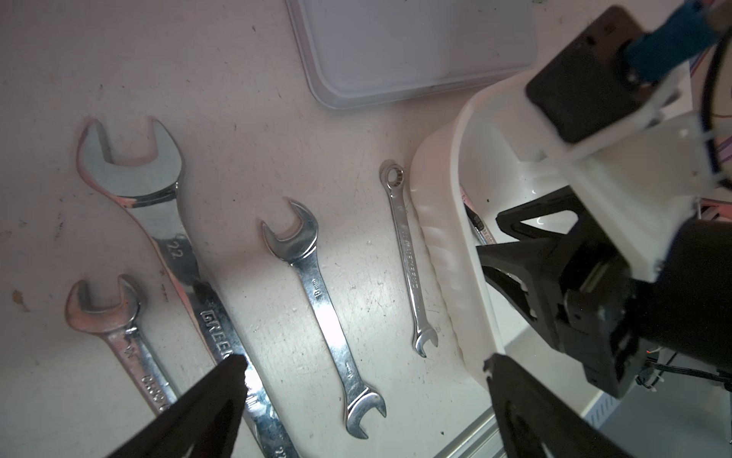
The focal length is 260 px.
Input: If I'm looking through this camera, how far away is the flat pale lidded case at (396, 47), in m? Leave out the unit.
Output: 0.168
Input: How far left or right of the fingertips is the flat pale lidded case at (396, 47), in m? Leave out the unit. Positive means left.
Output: -0.020
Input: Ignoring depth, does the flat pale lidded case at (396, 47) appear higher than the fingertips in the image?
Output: yes
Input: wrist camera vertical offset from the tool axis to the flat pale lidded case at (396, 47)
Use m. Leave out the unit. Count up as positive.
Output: +0.110
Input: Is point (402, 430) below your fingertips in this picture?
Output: yes
